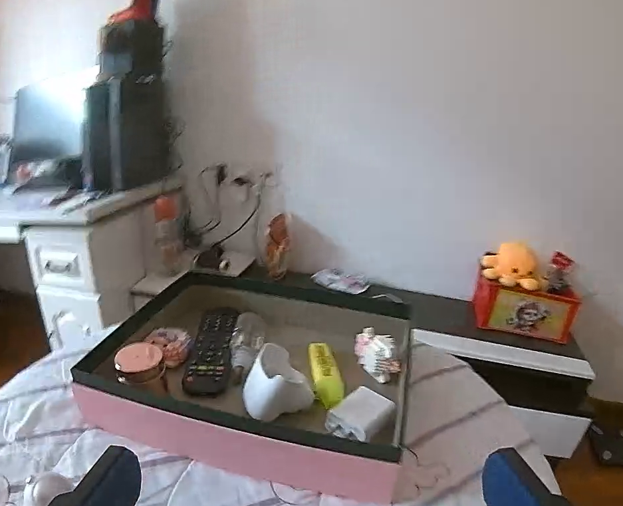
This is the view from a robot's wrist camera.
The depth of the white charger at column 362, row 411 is 32 cm.
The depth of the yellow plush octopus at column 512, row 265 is 112 cm.
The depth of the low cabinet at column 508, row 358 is 103 cm.
